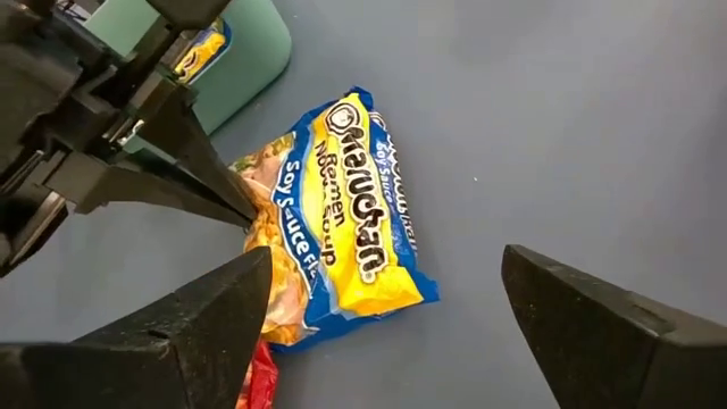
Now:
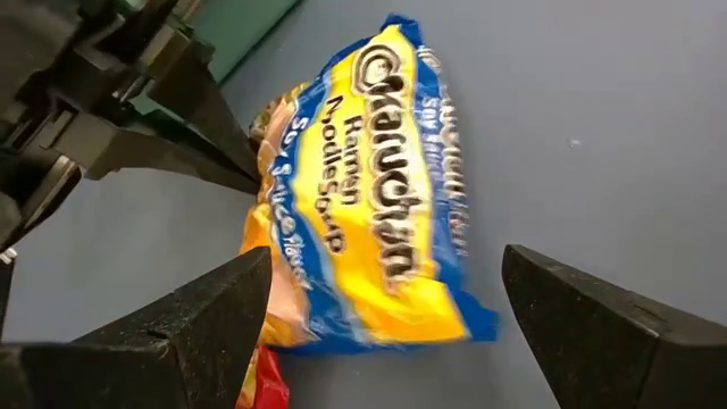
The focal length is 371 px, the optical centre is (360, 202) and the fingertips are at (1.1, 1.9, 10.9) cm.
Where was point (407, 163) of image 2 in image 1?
[372, 187]
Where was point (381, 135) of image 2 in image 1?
[351, 170]
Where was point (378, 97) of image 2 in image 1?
[348, 144]
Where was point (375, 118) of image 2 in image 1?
[346, 159]
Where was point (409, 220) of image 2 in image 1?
[378, 227]
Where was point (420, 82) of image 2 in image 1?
[373, 133]
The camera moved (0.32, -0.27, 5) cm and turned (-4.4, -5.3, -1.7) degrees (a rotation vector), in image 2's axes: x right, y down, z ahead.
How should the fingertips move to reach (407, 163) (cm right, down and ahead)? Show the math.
In image 1: (372, 187)
Lens distortion: small
Corrected for the turn = (372, 187) rotated by (4.4, 5.3, 1.7) degrees = (408, 159)
Disparity in y = 159 - 163 = -4 px, too small to triangulate
Depth ≈ 12.2 cm
Right of the camera = (x - centre x) * depth / focal length = (407 - 360) * 12.2 / 371 = 1.5 cm
Down from the camera = (y - centre y) * depth / focal length = (163 - 202) * 12.2 / 371 = -1.3 cm
From the fingertips = (right, down, depth) - fingertips = (1.5, -1.3, 12.2) - (1.1, 1.9, 10.9) = (0.4, -3.2, 1.3) cm
Would the fingertips close on that exact spot? no
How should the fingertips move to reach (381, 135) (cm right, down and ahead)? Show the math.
In image 1: (351, 170)
Lens distortion: small
Corrected for the turn = (351, 170) rotated by (4.4, 5.3, 1.7) degrees = (387, 141)
Disparity in x = 387 - 381 = 6 px, too small to triangulate
Depth ≈ 13.0 cm
Right of the camera = (x - centre x) * depth / focal length = (381 - 360) * 13.0 / 371 = 0.7 cm
Down from the camera = (y - centre y) * depth / focal length = (135 - 202) * 13.0 / 371 = -2.3 cm
From the fingertips = (right, down, depth) - fingertips = (0.7, -2.3, 13.0) - (1.1, 1.9, 10.9) = (-0.4, -4.2, 2.1) cm
Would the fingertips close on that exact spot? no
